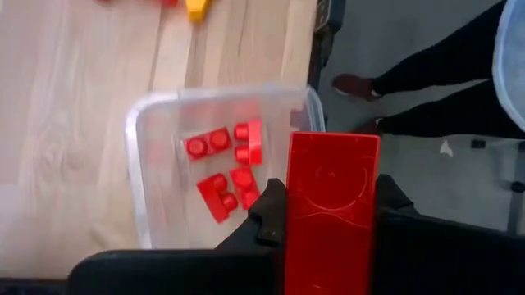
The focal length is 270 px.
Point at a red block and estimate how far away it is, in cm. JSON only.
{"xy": [247, 191], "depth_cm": 36.7}
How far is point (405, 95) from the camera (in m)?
1.451
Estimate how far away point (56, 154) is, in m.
0.349
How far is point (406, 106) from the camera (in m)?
1.451
